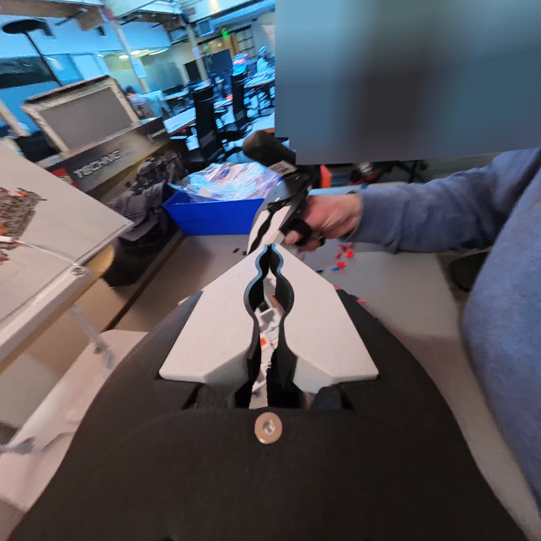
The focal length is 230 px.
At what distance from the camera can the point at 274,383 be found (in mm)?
292

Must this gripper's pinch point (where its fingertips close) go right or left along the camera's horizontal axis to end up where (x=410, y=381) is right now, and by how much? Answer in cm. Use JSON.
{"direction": "right", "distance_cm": 3.8}

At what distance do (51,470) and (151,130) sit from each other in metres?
0.674

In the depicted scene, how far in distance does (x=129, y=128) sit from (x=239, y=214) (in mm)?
330

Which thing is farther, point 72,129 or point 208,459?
point 72,129

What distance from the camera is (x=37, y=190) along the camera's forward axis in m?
0.310

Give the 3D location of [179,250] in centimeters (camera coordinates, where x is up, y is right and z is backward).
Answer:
(5.3, -24.0, -59.7)

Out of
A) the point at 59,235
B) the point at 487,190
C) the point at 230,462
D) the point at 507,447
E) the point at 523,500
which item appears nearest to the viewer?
the point at 230,462

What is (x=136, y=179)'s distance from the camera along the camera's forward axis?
53.4 cm

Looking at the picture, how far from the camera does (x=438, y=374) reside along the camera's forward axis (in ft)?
0.890

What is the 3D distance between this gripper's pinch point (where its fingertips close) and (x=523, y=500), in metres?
0.301

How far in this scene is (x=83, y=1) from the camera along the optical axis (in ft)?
15.225

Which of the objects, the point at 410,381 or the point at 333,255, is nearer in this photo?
the point at 410,381

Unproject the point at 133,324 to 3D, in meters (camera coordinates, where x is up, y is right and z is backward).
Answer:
(-0.104, -0.265, -0.439)

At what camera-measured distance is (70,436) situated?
0.306m

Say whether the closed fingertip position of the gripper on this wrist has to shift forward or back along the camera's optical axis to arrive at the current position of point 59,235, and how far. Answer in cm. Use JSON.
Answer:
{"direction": "forward", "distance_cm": 14.3}

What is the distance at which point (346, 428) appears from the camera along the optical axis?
49 millimetres

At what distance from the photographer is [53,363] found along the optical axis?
16.10 inches

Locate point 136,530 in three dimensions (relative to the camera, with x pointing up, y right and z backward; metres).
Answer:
(-0.042, -0.022, -0.037)

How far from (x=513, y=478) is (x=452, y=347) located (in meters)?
0.125

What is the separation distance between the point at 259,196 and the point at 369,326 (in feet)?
1.654

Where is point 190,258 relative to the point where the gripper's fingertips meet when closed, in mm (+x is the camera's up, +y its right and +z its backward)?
(15, -198, -408)

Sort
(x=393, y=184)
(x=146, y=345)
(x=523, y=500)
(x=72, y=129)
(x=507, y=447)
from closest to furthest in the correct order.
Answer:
(x=146, y=345) → (x=523, y=500) → (x=507, y=447) → (x=393, y=184) → (x=72, y=129)

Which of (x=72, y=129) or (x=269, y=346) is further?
(x=72, y=129)

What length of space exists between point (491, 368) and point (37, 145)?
4.753m

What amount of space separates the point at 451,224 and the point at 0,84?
793.7 centimetres

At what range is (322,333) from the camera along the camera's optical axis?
76mm
